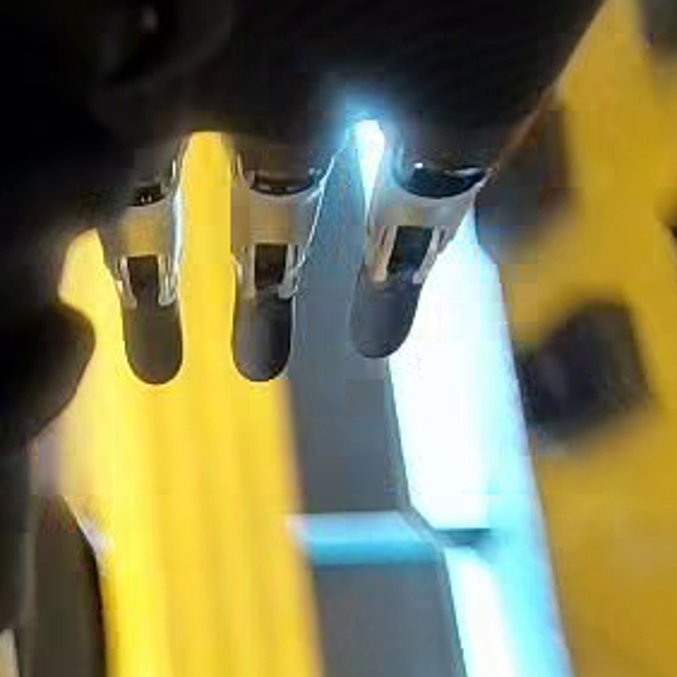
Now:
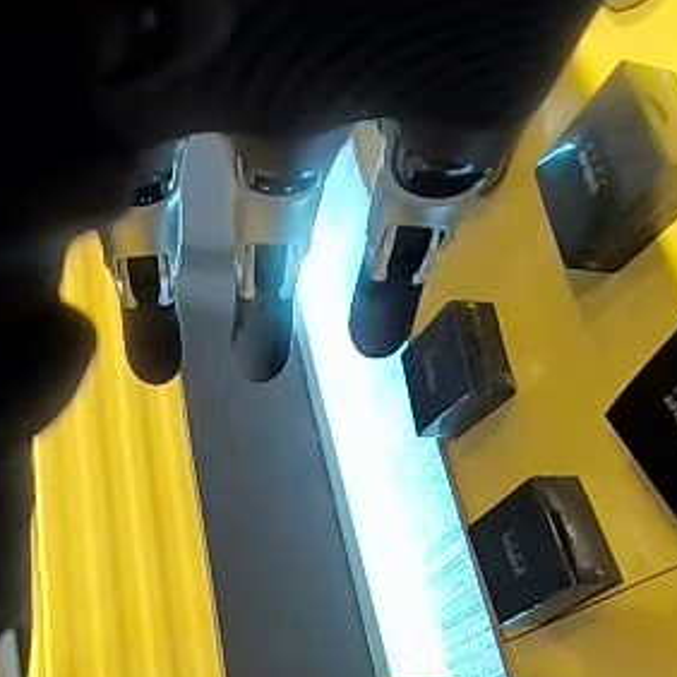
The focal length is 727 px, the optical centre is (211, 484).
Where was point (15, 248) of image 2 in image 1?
on the gripper
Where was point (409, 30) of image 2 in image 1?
on the gripper
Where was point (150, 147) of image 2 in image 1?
on the gripper
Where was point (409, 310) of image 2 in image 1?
on the gripper
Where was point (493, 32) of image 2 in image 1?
on the gripper
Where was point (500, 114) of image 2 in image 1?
on the gripper
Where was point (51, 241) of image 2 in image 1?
on the gripper
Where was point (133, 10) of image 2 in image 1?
on the gripper
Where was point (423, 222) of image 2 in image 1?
on the gripper
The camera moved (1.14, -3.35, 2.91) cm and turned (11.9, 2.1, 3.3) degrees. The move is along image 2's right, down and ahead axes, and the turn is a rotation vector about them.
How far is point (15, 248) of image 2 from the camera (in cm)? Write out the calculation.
Match in image 1: it moves with the camera, so can't triangulate
Estimated depth ≈ 6.0 cm
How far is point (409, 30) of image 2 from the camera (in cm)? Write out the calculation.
Match in image 1: it moves with the camera, so can't triangulate
Estimated depth ≈ 6.6 cm
